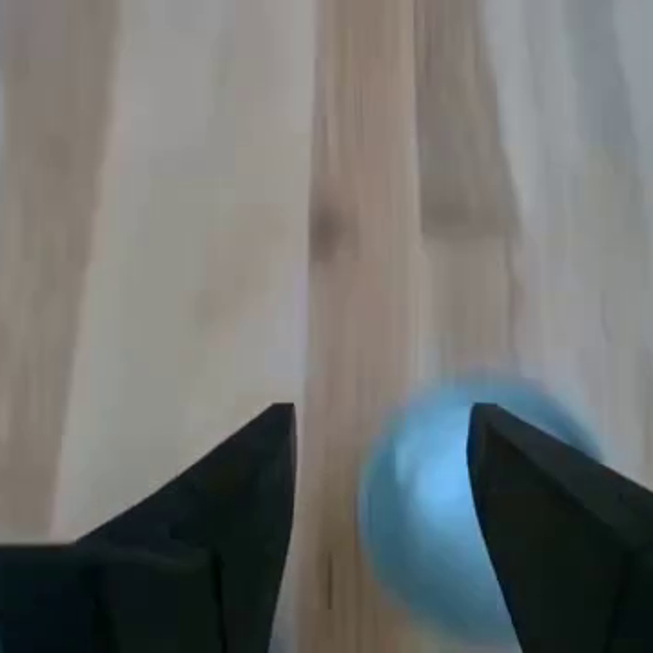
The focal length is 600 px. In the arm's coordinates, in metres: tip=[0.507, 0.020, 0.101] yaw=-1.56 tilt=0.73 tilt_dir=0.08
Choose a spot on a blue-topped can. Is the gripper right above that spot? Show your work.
Blue-topped can: at (441, 499)
Where the gripper would land: (379, 493)
Gap right in the picture ≈ 0.021 m
Gap up in the picture ≈ -0.003 m
Picture right, in the arm's axes = (cos(yaw), sin(yaw)) = (cos(-1.56), sin(-1.56)) = (0.011, -1.000)
Picture up, in the arm's axes = (-sin(yaw), cos(yaw)) = (1.000, 0.011)
Move = gap right × picture right + gap up × picture up = 0.021 × (0.011, -1.000) + (-0.003) × (1.000, 0.011) = (-0.003, -0.021) m
New position = tip + move = (0.507, 0.020) + (-0.003, -0.021) = (0.504, -0.001) m
Distance to move = √((-0.003)² + (-0.021)²) = 0.021 m
Lined up (within 0.02 m)? 0.021 ≥ 0.02, so no
